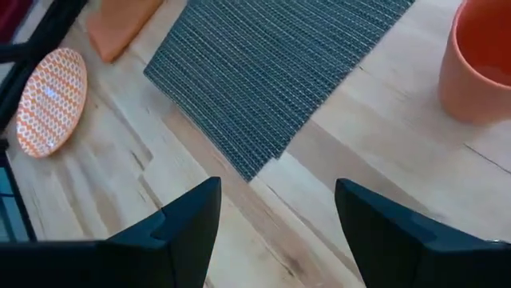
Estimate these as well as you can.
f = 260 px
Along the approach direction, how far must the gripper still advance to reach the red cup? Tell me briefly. Looks like 2.7 inches.
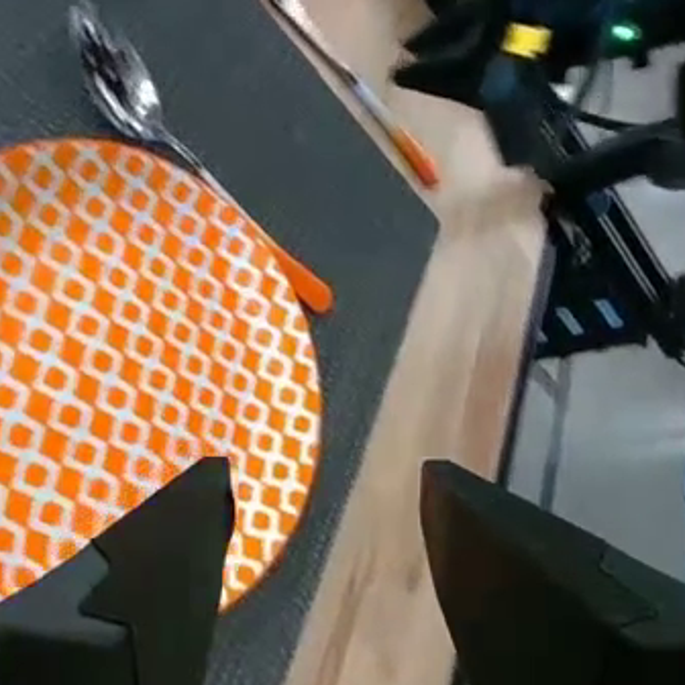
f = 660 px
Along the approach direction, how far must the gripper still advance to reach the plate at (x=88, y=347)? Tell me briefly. Looks like 7.3 inches.
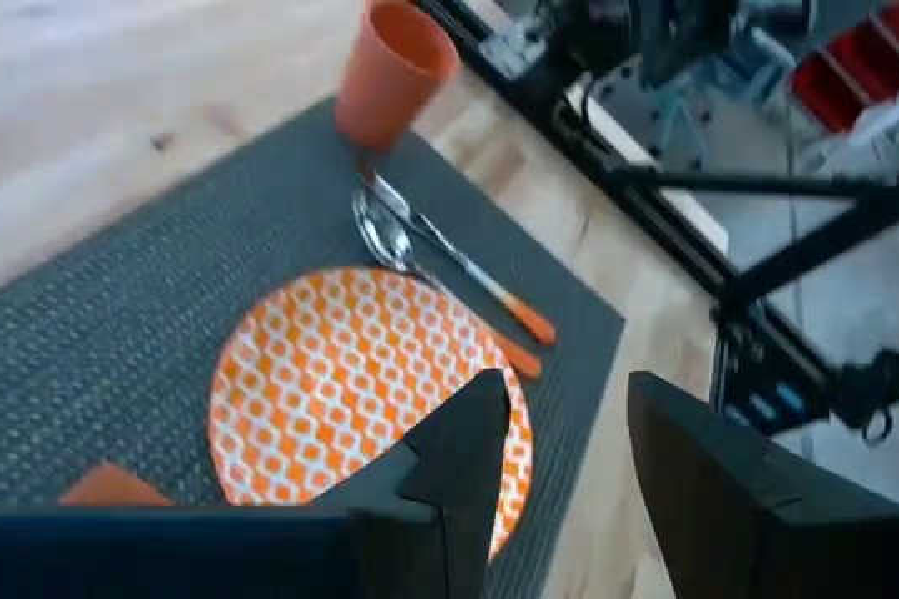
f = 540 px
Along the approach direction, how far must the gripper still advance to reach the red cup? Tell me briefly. Looks like 13.1 inches.
